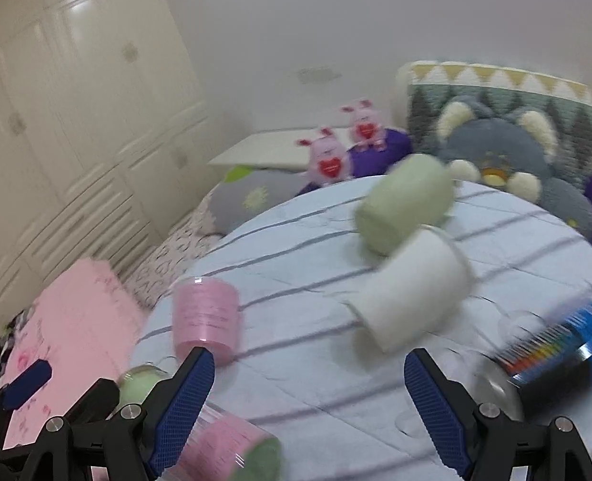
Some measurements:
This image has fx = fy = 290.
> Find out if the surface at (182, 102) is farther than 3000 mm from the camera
no
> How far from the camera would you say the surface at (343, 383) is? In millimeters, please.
207
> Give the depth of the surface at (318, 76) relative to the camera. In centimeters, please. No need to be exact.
125
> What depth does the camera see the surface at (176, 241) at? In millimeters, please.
1388
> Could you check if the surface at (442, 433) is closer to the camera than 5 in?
yes
